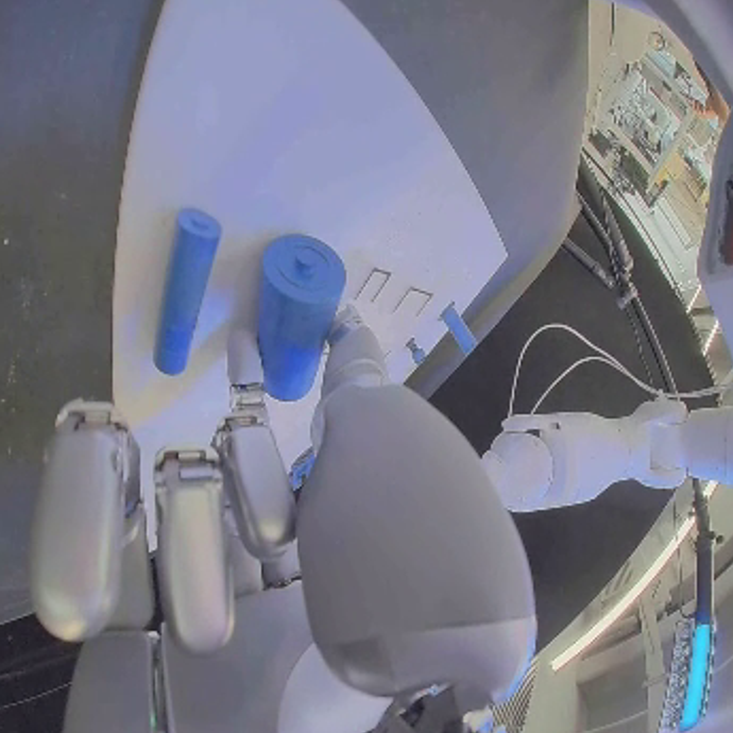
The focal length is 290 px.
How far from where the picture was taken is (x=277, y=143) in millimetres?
80

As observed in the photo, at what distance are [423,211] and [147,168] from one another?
0.140m

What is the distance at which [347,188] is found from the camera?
114 mm

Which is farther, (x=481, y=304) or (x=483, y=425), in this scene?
(x=483, y=425)

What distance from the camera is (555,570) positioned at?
850 millimetres

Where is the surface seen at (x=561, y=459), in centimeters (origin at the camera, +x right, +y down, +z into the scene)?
(25.7, 8.6, 32.5)

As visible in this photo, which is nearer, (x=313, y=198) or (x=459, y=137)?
(x=313, y=198)

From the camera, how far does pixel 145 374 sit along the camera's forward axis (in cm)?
9.9

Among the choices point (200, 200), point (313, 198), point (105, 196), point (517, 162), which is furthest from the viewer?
point (517, 162)

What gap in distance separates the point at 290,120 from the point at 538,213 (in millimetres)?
356

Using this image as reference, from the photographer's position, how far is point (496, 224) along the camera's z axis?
0.814 feet

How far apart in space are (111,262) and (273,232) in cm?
5.9

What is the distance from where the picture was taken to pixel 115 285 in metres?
0.068

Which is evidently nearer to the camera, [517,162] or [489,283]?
[517,162]

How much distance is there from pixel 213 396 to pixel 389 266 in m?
0.121

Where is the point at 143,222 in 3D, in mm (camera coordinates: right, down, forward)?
(-63, -37, 65)

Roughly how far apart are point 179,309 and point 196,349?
0.040 meters

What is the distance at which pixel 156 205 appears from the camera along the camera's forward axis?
2.55 inches

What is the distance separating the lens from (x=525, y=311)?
0.709 m

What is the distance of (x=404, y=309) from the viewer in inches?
7.56

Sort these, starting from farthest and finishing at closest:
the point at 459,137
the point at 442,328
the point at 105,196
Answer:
the point at 442,328
the point at 459,137
the point at 105,196

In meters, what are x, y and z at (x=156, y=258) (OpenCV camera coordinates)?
(-0.066, -0.031, 0.075)

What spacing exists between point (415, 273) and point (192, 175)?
0.160 meters
